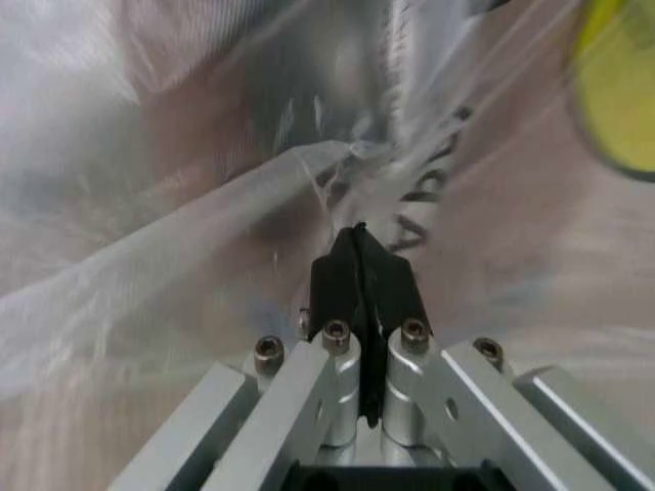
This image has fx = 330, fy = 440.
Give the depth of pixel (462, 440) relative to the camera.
0.073 m
